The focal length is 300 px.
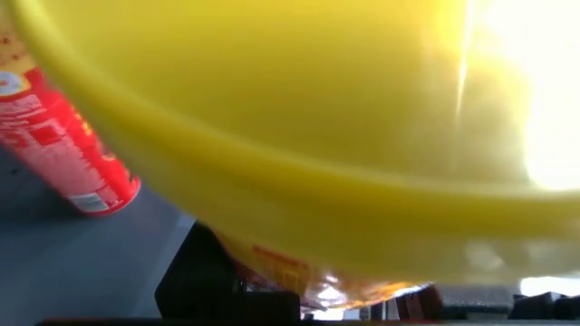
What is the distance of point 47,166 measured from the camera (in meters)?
0.218

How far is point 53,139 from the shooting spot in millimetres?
204

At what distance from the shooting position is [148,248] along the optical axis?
0.277 m

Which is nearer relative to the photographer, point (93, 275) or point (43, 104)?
point (43, 104)

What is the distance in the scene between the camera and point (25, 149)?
0.203 meters

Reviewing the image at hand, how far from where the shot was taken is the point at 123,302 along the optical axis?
25.0cm

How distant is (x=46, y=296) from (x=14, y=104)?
16.4 cm

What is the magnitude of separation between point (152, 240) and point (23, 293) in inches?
4.05

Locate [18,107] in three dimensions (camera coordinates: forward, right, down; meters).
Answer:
(0.178, -0.163, -0.036)

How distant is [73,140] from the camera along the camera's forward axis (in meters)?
0.213

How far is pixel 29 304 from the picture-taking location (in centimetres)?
24.0

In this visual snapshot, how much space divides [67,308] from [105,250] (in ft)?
0.166

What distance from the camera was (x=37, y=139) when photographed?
19.8cm

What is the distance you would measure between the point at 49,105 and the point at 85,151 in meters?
0.048

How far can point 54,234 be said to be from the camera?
272 millimetres

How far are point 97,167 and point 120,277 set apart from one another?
99 mm

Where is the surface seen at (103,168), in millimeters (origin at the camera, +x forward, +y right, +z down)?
(249, -157, 1)

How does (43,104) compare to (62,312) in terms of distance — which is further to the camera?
(62,312)

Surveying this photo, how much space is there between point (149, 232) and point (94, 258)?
4.9 centimetres

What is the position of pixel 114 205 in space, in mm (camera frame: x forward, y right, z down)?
(282, -167, 36)
